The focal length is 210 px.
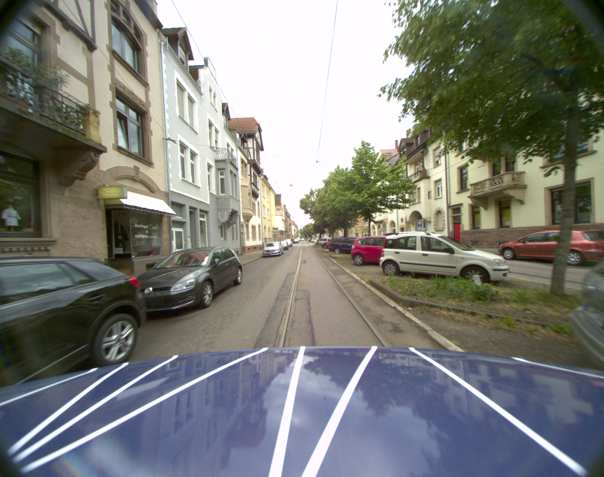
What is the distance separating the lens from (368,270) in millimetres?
10001

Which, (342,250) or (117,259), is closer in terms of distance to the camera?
(117,259)

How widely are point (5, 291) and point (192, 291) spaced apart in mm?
2745

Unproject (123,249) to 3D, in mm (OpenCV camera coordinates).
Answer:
(-8592, 403, 10168)

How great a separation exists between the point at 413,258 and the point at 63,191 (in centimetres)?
1033

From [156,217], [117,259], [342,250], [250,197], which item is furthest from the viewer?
[250,197]

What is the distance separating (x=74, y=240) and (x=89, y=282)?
5.04m

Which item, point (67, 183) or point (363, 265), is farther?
point (363, 265)

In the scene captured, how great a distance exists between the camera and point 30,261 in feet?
16.8

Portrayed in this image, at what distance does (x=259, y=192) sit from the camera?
33412mm

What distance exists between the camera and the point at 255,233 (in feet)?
96.9

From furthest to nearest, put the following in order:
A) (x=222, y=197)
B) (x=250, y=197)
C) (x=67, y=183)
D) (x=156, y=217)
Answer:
(x=250, y=197) → (x=222, y=197) → (x=156, y=217) → (x=67, y=183)

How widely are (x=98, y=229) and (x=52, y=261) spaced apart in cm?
157

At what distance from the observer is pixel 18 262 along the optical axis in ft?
16.1

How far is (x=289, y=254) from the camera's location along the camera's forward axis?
23.0m

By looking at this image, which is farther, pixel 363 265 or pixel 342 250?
pixel 342 250

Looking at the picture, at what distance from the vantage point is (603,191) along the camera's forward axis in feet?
35.2

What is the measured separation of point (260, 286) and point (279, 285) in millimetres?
695

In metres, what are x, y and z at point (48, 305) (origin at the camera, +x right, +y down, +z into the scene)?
(-2.85, 0.72, 2.37)

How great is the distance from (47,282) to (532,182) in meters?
21.8

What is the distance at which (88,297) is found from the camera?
2.59 meters

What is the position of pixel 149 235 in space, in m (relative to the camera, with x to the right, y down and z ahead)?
(-7.26, -0.28, 10.05)

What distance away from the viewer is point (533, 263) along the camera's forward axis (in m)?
10.4
